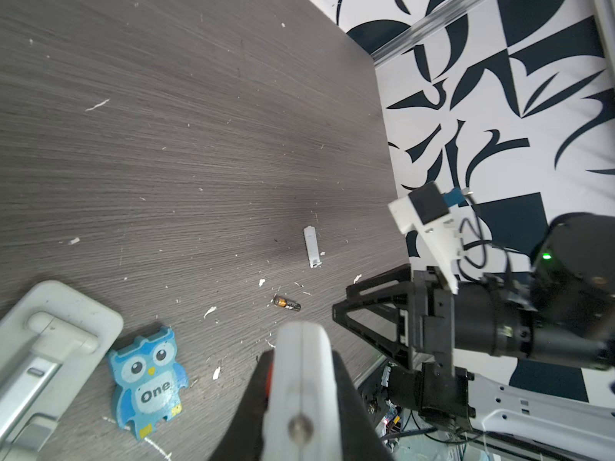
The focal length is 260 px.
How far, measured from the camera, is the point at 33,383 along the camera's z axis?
0.161 meters

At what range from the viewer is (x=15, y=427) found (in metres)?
0.161

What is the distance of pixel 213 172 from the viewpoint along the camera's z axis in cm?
30.6

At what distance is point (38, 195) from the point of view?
0.618 feet

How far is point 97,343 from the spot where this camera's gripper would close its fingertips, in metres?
0.182

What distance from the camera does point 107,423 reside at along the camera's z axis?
20.5cm

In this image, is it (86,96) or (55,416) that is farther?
(86,96)

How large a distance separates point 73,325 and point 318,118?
0.448 m

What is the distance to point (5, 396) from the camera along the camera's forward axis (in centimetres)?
15.3

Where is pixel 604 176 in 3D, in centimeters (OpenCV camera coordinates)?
(59.3, -10.1, 53.4)

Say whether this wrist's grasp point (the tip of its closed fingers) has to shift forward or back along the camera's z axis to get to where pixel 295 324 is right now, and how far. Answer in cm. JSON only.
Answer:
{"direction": "back", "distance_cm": 2.4}

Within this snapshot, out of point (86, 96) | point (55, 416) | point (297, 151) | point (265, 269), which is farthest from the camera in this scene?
point (297, 151)

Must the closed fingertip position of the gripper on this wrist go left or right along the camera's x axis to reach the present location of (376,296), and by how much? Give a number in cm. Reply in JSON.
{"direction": "right", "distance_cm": 6.6}

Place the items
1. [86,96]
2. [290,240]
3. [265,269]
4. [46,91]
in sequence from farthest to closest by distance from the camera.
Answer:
1. [290,240]
2. [265,269]
3. [86,96]
4. [46,91]

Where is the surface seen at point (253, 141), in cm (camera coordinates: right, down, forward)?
(-7.7, -11.9, 36.0)

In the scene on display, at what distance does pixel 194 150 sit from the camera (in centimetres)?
29.0

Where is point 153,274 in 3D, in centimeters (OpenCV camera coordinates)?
(-14.7, 3.8, 24.2)

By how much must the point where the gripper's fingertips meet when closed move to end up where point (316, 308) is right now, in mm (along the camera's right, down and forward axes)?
(18, 66, 314)

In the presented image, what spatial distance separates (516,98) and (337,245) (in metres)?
0.549

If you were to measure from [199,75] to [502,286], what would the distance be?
38.3cm

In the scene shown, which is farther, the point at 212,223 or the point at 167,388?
the point at 212,223

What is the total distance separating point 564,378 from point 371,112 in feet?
2.375

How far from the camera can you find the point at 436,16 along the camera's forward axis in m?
0.677

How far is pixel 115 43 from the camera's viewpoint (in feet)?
0.788

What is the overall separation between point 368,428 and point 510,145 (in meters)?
0.761

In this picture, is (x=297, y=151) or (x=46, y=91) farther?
(x=297, y=151)

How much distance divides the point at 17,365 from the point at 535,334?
36.5 centimetres
